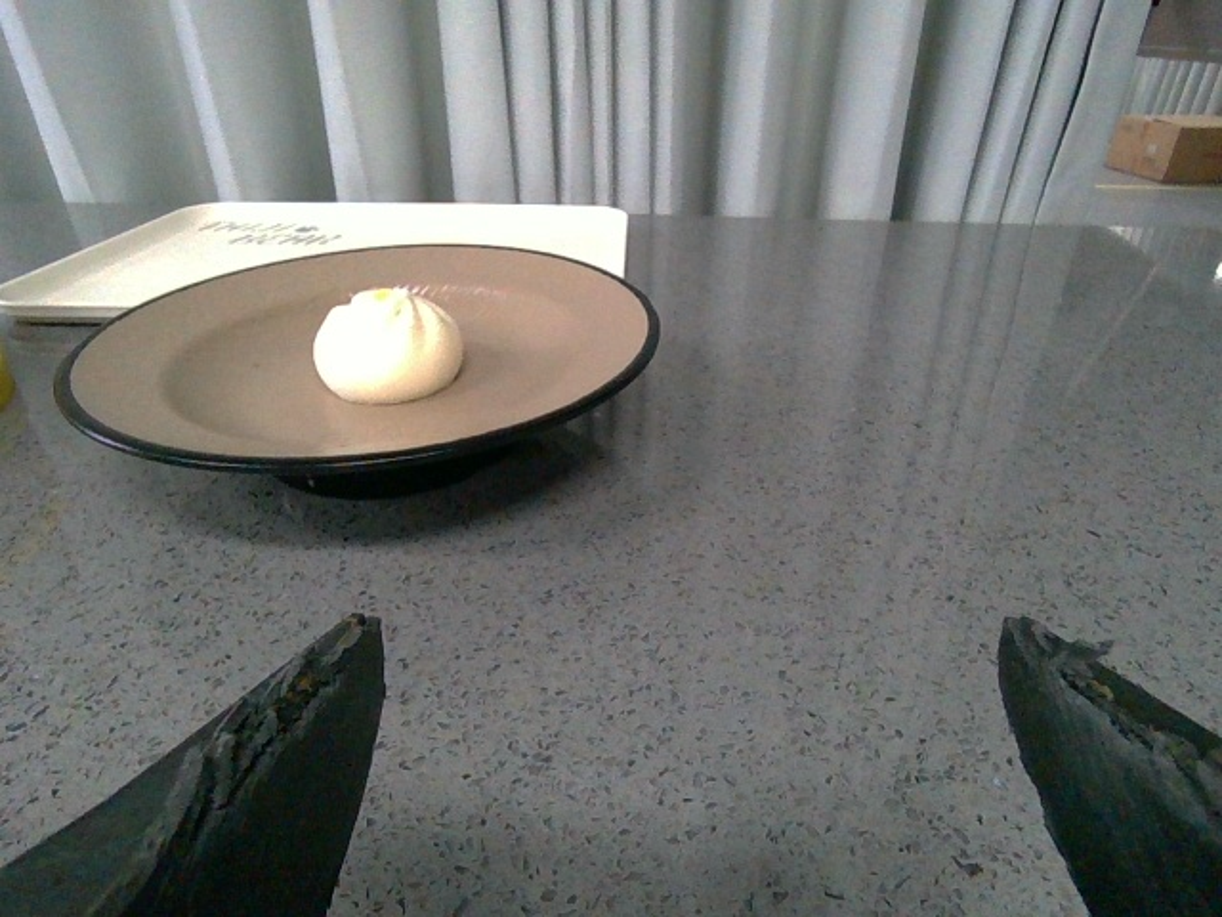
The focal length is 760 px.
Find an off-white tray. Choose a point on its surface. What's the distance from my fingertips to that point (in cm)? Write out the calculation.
Where the fingertips would meet: at (671, 638), depth ≈ 10.0 cm
Off-white tray: at (188, 247), depth ≈ 57.1 cm
Ahead = object depth − fingertip depth = 57.1 − 10.0 = 47.1 cm
Right of the fingertips ≈ -32.9 cm
Down from the fingertips ≈ -19.0 cm
Distance = √(ahead² + right² + down²) = √(47.1² + (-32.9)² + (-19.0)²) = 60.5 cm
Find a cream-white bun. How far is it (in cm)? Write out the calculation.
Pixel: (388, 348)
Edge pixels: (313, 354), (459, 337)
Apparent span = √((459 − 313)² + (354 − 337)²) = 147 px
True span ≈ 5.7 cm
Distance from the camera = focal length × true span / apparent span = 760 × 5.7 / 147 = 29.5 cm
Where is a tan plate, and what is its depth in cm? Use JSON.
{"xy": [201, 377], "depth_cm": 31.1}
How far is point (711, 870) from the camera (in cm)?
15.4
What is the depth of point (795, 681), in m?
0.199
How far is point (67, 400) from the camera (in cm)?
25.3
